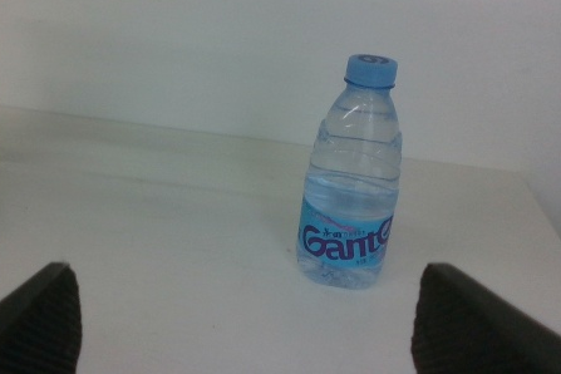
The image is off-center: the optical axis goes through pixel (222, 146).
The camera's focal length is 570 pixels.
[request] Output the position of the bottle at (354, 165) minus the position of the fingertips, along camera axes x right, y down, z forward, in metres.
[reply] (0.080, -0.020, 0.254)
